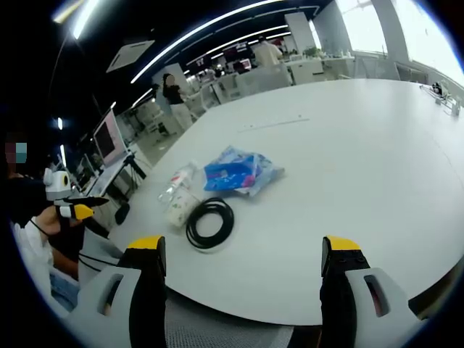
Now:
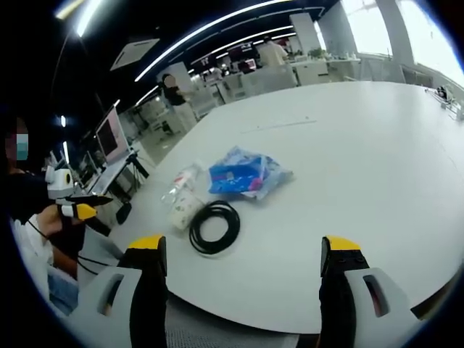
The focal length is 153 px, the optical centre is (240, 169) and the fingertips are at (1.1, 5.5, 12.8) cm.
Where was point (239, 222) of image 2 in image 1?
[233, 217]
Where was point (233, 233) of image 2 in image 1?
[228, 228]
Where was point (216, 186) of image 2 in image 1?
[211, 184]
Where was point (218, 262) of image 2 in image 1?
[214, 257]
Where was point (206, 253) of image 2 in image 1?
[202, 248]
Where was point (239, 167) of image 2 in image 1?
[233, 165]
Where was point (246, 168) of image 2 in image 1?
[240, 166]
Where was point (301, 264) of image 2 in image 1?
[298, 260]
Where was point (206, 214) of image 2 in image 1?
[201, 211]
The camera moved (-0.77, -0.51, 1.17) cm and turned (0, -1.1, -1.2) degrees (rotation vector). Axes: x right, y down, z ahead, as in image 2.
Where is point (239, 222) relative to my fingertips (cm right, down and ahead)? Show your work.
Same point in image 1: (233, 217)
Lens distortion: small
With the camera's turn undone = (233, 217) rotated by (0, 1.1, 1.2) degrees = (235, 217)
Disparity in y = 217 - 222 = -5 px, too small to triangulate
Depth by eye ~ 28.1 cm
Right of the camera ~ -0.1 cm
Down from the camera ~ 10.0 cm
Offset = (right, down, depth) - fingertips = (-0.1, 10.0, 28.1) - (1.1, 5.5, 12.8) = (-1.2, 4.5, 15.3) cm
Would closing now pinch that exact spot? no
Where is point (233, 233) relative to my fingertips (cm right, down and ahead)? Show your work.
Same point in image 1: (228, 228)
Lens distortion: small
With the camera's turn undone = (228, 228) rotated by (0, 1.1, 1.2) degrees = (230, 228)
Disparity in y = 228 - 233 = -5 px, too small to triangulate
Depth by eye ~ 26.3 cm
Right of the camera ~ -1.1 cm
Down from the camera ~ 11.6 cm
Offset = (right, down, depth) - fingertips = (-1.1, 11.6, 26.3) - (1.1, 5.5, 12.8) = (-2.2, 6.1, 13.5) cm
Would closing now pinch that exact spot? no
